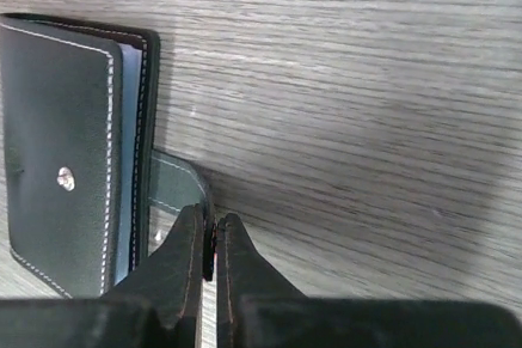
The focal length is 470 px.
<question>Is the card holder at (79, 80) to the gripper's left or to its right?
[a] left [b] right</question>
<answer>a</answer>
